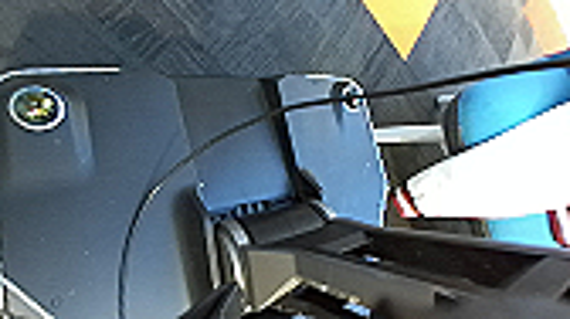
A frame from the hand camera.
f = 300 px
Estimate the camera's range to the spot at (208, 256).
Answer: ~16.6 inches
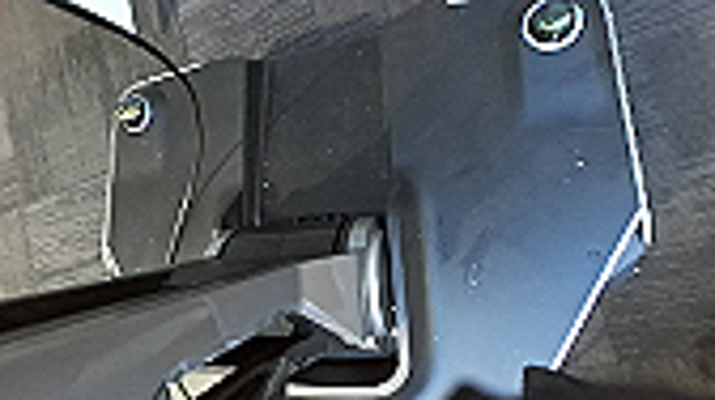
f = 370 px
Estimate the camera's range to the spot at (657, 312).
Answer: ~22.2 inches
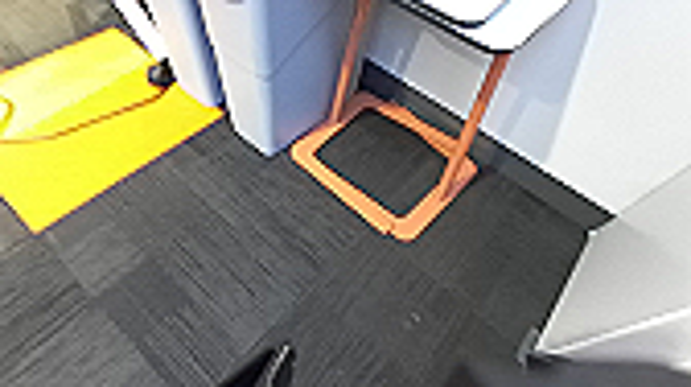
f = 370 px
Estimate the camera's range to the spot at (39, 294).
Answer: ~33.2 inches
